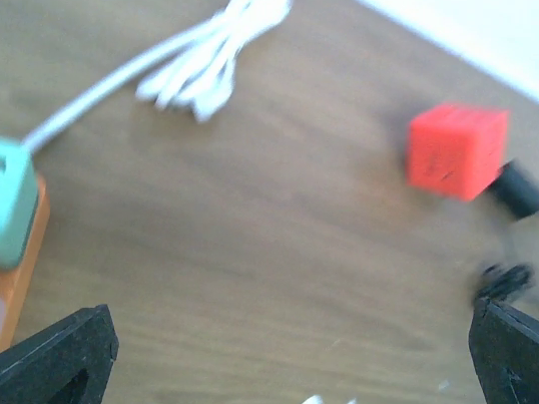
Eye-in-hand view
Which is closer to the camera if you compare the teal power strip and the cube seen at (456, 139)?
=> The teal power strip
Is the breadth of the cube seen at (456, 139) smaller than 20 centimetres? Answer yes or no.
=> Yes
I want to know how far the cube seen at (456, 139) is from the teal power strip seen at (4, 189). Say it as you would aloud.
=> Twenty-eight centimetres
